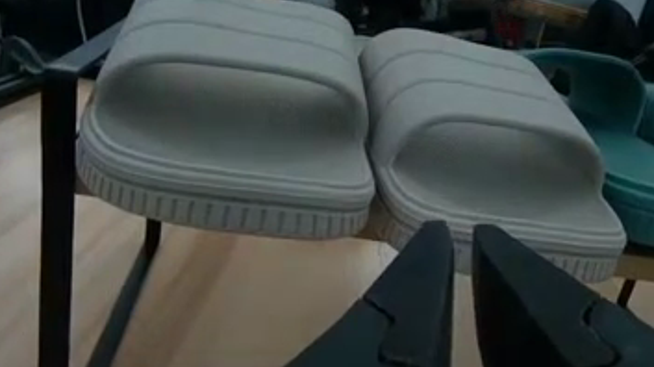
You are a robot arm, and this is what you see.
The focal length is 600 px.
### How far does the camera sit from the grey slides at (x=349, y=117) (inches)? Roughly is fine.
Depth: 9 inches.

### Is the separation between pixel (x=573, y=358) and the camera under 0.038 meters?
nope

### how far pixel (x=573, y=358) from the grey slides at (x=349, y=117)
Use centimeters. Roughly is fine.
approx 17 centimeters

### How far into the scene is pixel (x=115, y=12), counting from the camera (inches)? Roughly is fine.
About 99 inches.

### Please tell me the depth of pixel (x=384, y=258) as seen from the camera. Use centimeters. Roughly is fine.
Somewhere near 51 centimeters.

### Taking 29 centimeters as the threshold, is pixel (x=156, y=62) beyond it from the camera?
nope

